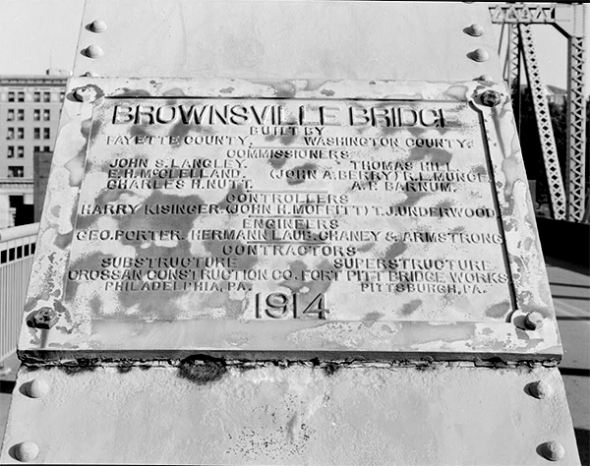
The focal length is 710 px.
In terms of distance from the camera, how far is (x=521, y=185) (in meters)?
2.97

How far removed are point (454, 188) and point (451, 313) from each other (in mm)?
573

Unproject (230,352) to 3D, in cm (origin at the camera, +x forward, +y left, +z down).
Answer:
(255, 23, 43)

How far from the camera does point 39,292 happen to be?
2674 mm

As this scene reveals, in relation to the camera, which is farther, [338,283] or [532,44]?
[532,44]

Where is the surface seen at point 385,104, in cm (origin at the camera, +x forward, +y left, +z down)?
(318, -41, -58)

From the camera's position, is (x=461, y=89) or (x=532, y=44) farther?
(x=532, y=44)

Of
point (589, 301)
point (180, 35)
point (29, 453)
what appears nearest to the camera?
point (29, 453)

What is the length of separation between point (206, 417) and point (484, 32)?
227 centimetres

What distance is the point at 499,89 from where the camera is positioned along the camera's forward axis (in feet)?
10.6

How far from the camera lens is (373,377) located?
101 inches

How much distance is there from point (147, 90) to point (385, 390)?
167 cm

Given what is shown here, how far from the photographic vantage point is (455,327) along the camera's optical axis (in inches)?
103

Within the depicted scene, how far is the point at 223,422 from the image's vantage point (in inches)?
96.7

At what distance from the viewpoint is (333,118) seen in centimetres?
312

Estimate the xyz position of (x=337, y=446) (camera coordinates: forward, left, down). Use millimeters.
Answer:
(2414, -145, 727)

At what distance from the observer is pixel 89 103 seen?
3.12m

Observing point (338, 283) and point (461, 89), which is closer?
point (338, 283)

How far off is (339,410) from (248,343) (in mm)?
401

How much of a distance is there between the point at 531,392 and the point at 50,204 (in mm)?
1980

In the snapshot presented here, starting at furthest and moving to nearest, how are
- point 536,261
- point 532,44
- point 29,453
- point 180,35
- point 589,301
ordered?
point 532,44 > point 589,301 > point 180,35 > point 536,261 > point 29,453

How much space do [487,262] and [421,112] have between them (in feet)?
2.54

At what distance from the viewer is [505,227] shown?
2861 mm
